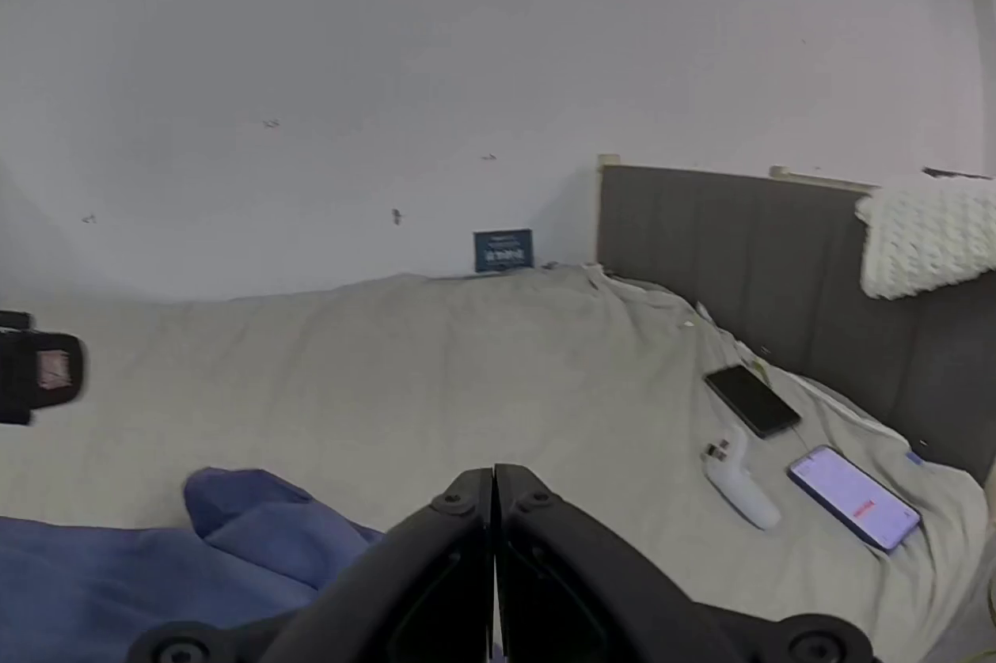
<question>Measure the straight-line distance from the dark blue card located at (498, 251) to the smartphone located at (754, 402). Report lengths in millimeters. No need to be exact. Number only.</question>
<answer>903</answer>
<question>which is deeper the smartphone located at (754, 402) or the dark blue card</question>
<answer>dark blue card</answer>
